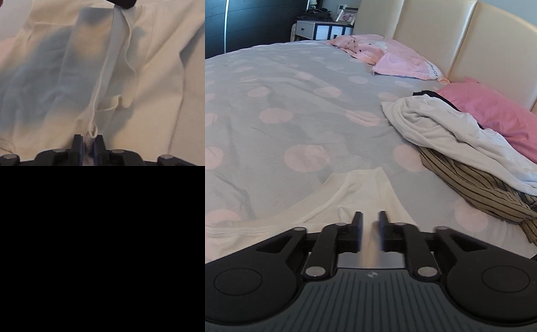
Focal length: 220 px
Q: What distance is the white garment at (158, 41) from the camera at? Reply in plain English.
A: About 0.215 m from the camera.
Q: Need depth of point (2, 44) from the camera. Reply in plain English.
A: Somewhere near 0.292 m.
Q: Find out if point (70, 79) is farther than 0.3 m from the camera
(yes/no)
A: No
